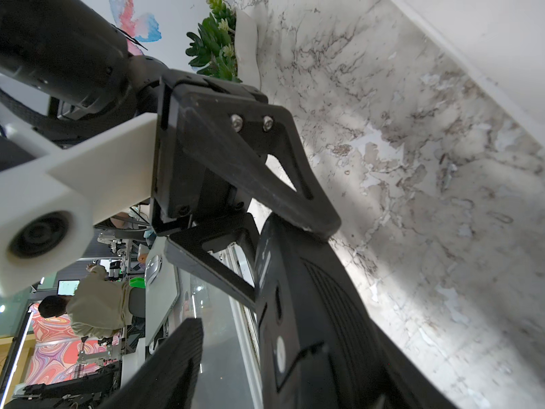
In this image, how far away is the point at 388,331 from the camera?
0.146 m

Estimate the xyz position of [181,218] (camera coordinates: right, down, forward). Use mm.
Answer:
(-57, 8, 142)

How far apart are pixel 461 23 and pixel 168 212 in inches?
7.29

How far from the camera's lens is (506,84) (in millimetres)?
103

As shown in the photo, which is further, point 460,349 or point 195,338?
point 460,349

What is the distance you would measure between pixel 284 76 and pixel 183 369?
28.0cm

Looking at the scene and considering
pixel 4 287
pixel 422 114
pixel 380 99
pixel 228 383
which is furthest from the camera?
pixel 228 383

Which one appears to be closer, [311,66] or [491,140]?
[491,140]

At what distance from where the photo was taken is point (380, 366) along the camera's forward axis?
0.214ft

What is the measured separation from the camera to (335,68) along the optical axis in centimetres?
20.4

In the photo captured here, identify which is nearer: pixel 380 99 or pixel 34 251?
pixel 34 251

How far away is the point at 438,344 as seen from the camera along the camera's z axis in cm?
12.3

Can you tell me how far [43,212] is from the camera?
67 millimetres

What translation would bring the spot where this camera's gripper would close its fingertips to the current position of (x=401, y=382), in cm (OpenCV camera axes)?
(3.7, -0.2, -2.9)

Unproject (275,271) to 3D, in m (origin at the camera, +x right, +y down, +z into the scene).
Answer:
(0.001, 0.025, 0.091)

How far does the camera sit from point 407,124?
0.147 m

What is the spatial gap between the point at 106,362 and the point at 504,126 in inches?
128.90

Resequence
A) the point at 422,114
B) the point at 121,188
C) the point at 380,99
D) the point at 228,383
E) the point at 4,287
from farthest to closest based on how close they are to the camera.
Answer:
the point at 228,383 > the point at 380,99 > the point at 422,114 > the point at 121,188 > the point at 4,287

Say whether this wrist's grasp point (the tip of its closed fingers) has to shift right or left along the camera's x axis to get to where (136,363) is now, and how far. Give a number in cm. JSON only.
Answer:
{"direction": "left", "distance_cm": 4.2}

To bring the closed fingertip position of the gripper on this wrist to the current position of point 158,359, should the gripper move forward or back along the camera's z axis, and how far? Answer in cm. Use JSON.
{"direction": "back", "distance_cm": 2.6}

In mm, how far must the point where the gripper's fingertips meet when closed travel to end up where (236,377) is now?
260

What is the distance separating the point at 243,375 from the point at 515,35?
0.351 metres

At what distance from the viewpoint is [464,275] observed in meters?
0.117

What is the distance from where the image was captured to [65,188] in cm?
7.2

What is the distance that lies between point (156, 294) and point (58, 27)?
0.676m

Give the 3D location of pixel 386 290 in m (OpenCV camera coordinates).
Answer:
(0.074, 0.052, 0.149)

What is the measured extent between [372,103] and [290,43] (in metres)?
0.155
